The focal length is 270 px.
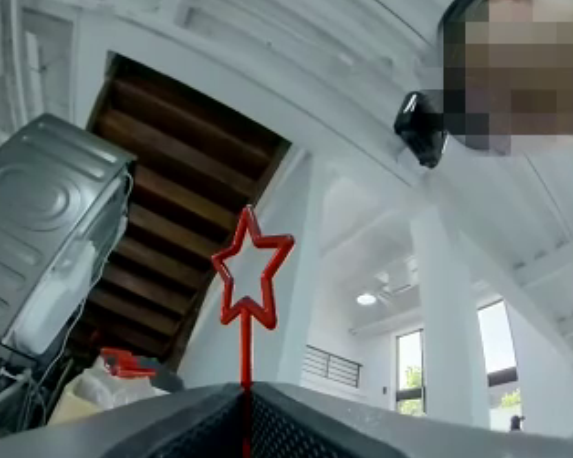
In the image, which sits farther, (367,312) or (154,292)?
(367,312)

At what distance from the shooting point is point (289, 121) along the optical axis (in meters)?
1.537

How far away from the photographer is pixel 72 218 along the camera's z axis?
2.511ft

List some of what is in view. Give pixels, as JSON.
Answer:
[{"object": "star stick", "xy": [247, 349]}]

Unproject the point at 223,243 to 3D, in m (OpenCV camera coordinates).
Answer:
(-0.466, 0.108, 2.000)

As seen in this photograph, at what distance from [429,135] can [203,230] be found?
5.940 feet

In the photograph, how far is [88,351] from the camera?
6.086ft

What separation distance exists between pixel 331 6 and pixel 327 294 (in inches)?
191.16

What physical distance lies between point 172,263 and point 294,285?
127.1cm

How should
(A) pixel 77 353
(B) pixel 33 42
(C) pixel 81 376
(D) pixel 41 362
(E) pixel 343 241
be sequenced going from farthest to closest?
(E) pixel 343 241
(A) pixel 77 353
(B) pixel 33 42
(D) pixel 41 362
(C) pixel 81 376

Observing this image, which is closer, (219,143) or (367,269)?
(219,143)

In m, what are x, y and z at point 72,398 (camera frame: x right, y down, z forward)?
(-0.385, 0.312, 0.359)

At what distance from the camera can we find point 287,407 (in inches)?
3.20

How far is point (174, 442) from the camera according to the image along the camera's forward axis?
0.193 ft

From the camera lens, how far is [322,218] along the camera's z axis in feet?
4.551

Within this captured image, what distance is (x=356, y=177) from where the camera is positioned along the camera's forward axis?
1.748 metres

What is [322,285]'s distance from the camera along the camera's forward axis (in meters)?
5.528

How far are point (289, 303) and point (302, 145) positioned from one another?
100.3 centimetres
